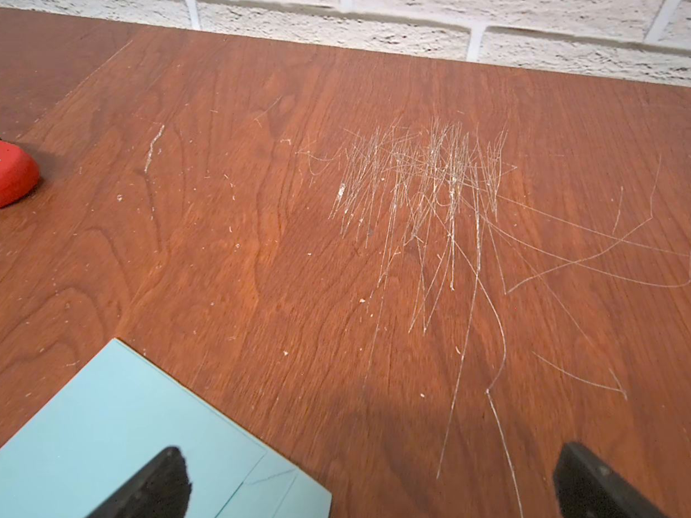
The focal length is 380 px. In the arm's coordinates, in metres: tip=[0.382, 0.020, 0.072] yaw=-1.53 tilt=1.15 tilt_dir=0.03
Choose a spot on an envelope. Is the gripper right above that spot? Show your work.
Envelope: pixel (91, 444)
Where the gripper would land: (363, 506)
Error right in the image ≈ -0.113 m
Error up in the image ≈ 0.021 m
Image right, in the arm's axes = (cos(yaw), sin(yaw)) = (cos(-1.53), sin(-1.53)) = (0.041, -0.999)
Image up, in the arm's axes = (-sin(yaw), cos(yaw)) = (0.999, 0.041)
Move = error right * image right + error up * image up = -0.113 * (0.041, -0.999) + 0.021 * (0.999, 0.041) = (0.016, 0.114) m
New position = tip + move = (0.382, 0.020) + (0.016, 0.114) = (0.398, 0.134) m
Length of the move = sqrt(0.016^2 + 0.114^2) = 0.115 m
Lined up (within 0.02 m)? 0.115 >= 0.02, so no
